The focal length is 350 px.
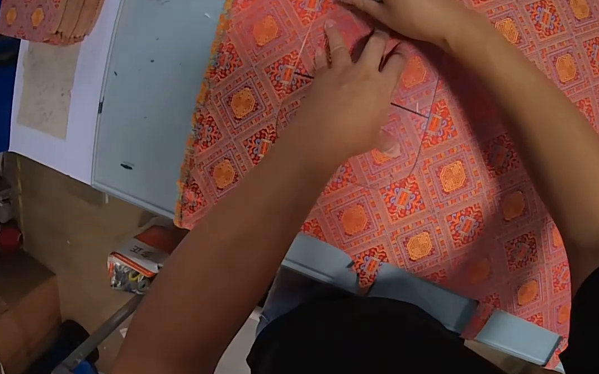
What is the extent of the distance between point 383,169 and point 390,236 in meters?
0.088

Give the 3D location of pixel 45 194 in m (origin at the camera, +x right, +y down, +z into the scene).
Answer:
(-1.622, -0.022, 1.776)

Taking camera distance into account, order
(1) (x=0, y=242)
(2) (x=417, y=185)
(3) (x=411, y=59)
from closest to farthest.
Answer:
(3) (x=411, y=59)
(2) (x=417, y=185)
(1) (x=0, y=242)

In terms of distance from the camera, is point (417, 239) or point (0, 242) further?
point (0, 242)

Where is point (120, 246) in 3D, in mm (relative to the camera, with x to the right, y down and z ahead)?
(-984, 300, 1687)

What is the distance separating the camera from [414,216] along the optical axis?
0.421 meters

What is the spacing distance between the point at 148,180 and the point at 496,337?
0.603 meters

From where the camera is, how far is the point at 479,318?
0.427m

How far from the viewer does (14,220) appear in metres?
2.000

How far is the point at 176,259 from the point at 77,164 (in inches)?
17.19

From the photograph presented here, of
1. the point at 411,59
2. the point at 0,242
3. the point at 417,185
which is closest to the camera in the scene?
the point at 411,59

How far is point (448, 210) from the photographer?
0.408 metres

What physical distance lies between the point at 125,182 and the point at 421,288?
48.4 cm

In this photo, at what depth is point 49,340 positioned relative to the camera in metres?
1.929

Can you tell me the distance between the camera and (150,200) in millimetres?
507

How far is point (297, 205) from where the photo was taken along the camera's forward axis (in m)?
0.281

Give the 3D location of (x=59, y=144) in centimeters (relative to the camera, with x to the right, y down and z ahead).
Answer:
(-46.1, -10.2, 54.8)

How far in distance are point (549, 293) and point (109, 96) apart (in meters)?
0.744

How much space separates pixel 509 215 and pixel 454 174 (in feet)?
0.316

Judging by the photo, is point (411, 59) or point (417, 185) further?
point (417, 185)

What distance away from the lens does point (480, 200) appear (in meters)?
0.396

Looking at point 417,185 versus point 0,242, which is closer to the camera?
point 417,185

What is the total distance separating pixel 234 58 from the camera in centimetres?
42.4
